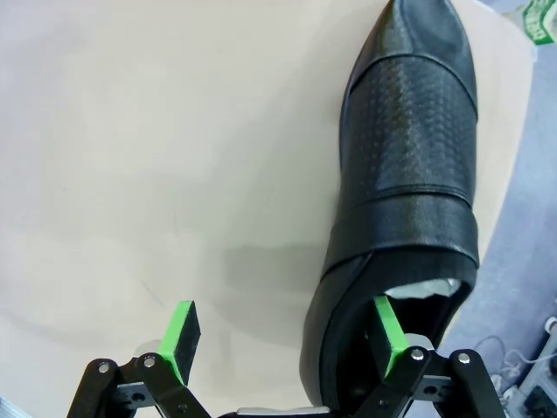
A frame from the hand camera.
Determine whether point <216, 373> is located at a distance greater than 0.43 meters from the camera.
No
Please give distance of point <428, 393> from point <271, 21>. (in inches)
About 8.2 inches, straight-line.
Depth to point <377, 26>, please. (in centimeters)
About 15.8 centimeters.
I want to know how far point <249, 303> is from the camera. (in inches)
Looks like 8.7 inches.
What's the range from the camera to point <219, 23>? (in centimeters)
17.7 centimeters, roughly.
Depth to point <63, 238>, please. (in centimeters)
Approximately 21.4 centimeters.
